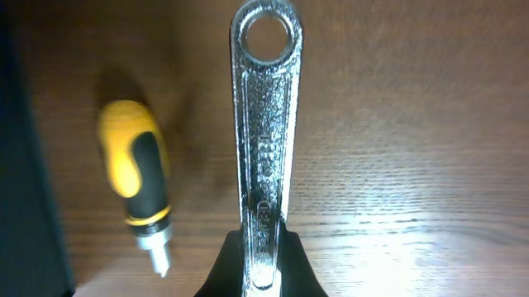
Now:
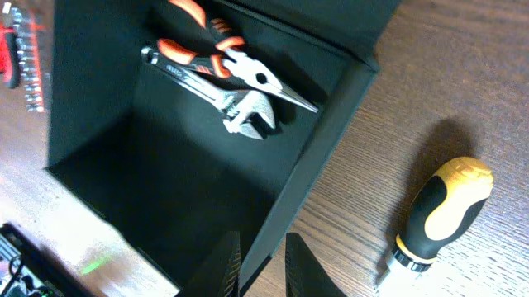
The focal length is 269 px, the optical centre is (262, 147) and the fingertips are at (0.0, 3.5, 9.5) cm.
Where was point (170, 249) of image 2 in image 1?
out of view
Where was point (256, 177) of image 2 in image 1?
out of view
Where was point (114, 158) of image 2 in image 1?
out of view
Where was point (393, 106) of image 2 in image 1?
[49, 83]
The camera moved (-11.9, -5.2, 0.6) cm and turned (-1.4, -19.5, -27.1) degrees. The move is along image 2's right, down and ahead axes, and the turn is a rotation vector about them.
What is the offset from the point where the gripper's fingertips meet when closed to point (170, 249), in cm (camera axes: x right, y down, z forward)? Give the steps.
Same point in image 1: out of view, so can't triangulate
Depth by eye ≈ 20.4 cm
Right of the camera = (x - centre x) × depth / focal length = (170 - 262) × 20.4 / 269 = -7.0 cm
Down from the camera = (y - centre y) × depth / focal length = (249 - 147) × 20.4 / 269 = 7.7 cm
Offset = (right, down, depth) - fingertips = (-7.0, 7.7, 20.4) - (0.0, 3.5, 9.5) = (-7.0, 4.2, 10.9) cm
Between the fingers? no
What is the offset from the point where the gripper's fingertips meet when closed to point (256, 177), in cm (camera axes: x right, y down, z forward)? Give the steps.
Same point in image 1: out of view, so can't triangulate
Depth by eye ≈ 22.9 cm
Right of the camera = (x - centre x) × depth / focal length = (256 - 262) × 22.9 / 269 = -0.5 cm
Down from the camera = (y - centre y) × depth / focal length = (177 - 147) × 22.9 / 269 = 2.6 cm
Offset = (right, down, depth) - fingertips = (-0.5, 2.6, 22.9) - (0.0, 3.5, 9.5) = (-0.5, -0.9, 13.4) cm
Between the fingers? no
